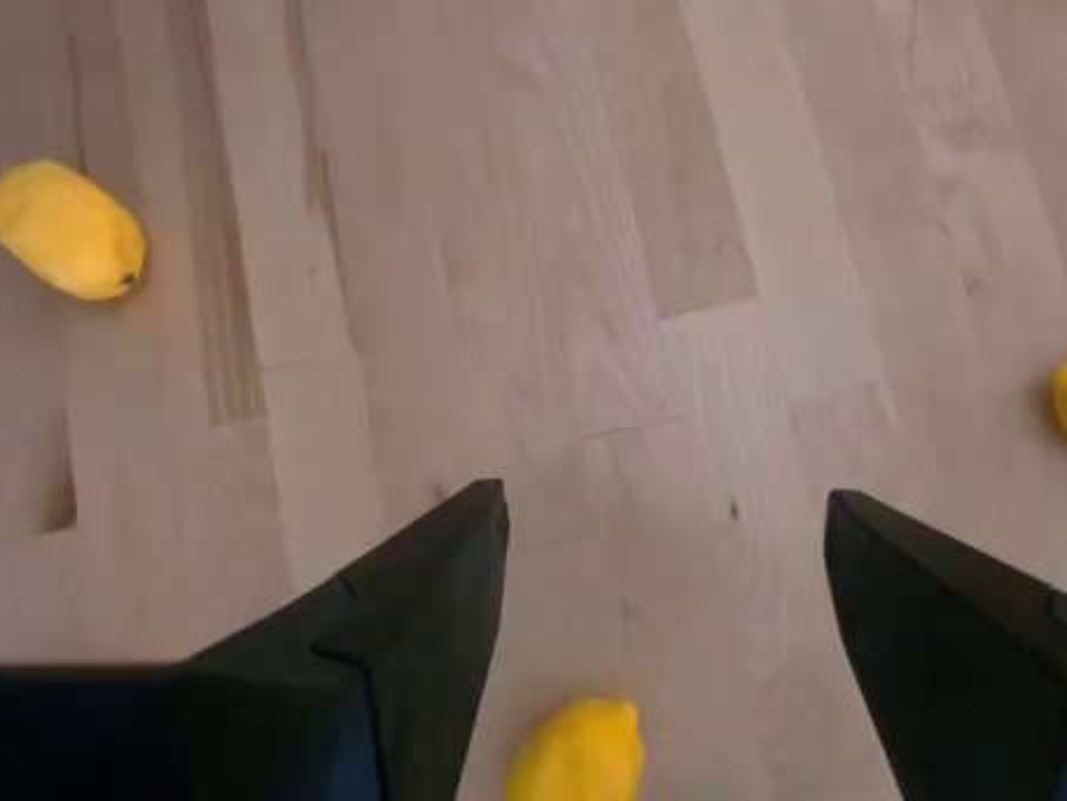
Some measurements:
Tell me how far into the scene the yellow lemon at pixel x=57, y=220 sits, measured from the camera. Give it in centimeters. about 32.0 centimeters
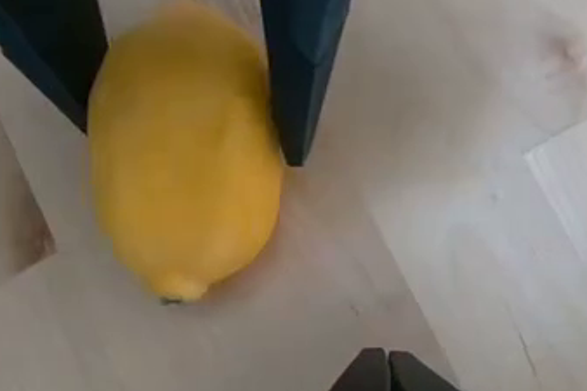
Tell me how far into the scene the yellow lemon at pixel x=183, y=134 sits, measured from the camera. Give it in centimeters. about 13.3 centimeters
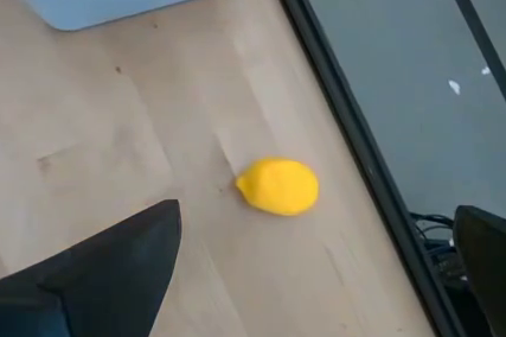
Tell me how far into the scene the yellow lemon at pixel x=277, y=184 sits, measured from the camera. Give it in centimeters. about 30.7 centimeters
